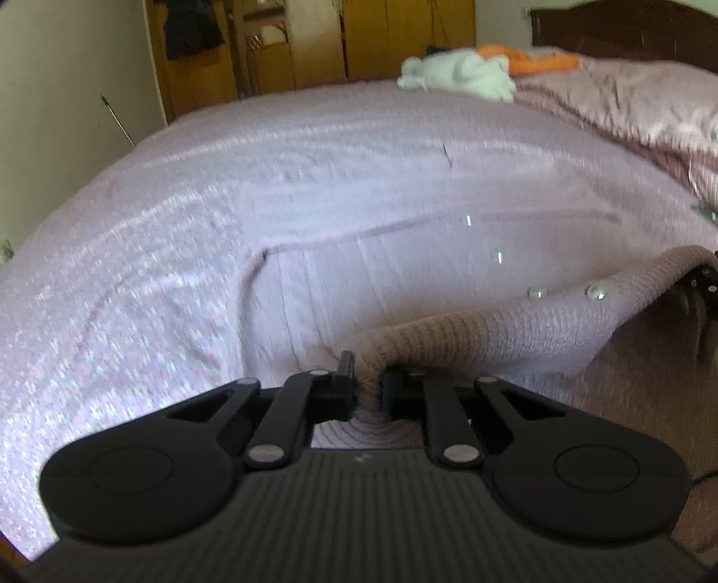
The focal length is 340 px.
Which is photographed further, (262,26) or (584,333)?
(262,26)

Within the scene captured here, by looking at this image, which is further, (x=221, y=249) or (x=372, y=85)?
(x=372, y=85)

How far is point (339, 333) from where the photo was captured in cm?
20.7

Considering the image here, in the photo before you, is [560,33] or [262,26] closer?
[560,33]

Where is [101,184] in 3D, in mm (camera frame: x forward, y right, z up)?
(566, -587, 221)

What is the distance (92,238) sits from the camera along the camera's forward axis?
359 mm

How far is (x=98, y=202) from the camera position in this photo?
0.474 m

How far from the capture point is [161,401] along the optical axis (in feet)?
0.584

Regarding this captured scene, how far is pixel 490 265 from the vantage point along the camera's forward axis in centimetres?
25.0

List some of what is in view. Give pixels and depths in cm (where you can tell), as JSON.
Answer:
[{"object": "bed", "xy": [180, 188], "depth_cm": 44.5}, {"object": "cardigan", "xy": [449, 331]}]

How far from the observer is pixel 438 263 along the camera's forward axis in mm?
255

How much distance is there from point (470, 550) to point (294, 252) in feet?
0.854

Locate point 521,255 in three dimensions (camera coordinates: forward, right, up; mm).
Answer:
(258, 133, 22)

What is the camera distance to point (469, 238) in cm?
28.0

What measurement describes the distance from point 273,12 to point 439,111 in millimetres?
2836

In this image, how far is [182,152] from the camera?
2.060 ft

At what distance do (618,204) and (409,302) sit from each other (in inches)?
13.72

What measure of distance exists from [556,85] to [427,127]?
2.226ft
